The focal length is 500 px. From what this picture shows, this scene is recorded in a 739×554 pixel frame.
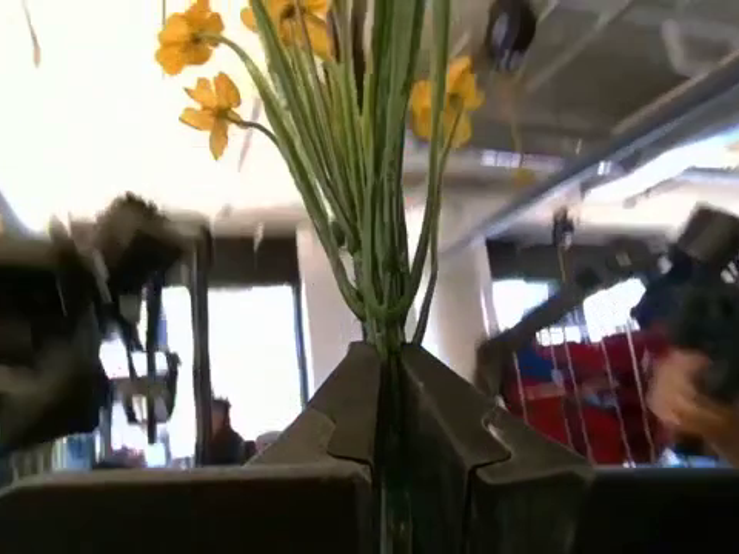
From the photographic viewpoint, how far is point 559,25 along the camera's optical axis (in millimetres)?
2705

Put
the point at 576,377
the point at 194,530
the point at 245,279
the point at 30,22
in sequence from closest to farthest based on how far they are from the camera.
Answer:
the point at 194,530 → the point at 30,22 → the point at 245,279 → the point at 576,377

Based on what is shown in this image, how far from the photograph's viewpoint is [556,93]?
3.221 meters

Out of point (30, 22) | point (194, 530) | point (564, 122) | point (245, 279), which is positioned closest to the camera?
point (194, 530)

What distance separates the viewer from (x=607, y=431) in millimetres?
4643

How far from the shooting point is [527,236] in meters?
5.261

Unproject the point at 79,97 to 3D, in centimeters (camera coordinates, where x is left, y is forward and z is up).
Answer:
(155.1, 257.3, 95.8)

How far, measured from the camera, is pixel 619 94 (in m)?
3.303

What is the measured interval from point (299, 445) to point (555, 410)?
5.058m

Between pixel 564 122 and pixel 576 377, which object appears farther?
pixel 576 377

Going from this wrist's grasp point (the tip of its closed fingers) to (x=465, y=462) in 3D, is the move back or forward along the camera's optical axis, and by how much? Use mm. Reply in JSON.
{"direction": "back", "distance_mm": 49}

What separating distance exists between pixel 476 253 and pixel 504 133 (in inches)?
55.82

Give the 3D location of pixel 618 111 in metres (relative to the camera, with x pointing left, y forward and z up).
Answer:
(-1.689, 3.478, 1.128)

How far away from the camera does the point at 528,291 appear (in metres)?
5.106

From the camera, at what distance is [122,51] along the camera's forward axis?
2.362 metres

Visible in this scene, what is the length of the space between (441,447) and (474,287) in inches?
183.53

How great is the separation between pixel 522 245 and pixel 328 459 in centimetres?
543.8

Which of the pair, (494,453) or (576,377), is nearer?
(494,453)

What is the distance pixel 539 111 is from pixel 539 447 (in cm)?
367.6

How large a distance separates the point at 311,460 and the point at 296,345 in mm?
4253

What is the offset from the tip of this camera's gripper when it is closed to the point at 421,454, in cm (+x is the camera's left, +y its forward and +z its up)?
(-0.4, -3.0, -0.8)

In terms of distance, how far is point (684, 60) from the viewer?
305.7 cm

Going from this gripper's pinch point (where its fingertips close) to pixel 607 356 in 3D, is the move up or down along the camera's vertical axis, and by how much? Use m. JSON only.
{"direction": "down", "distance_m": 0.740}

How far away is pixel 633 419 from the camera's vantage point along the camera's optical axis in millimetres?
4705

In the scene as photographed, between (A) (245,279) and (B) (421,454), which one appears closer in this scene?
(B) (421,454)

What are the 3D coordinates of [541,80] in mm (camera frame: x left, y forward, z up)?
(-1041, 3093, 1196)

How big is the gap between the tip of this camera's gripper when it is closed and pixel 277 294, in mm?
4285
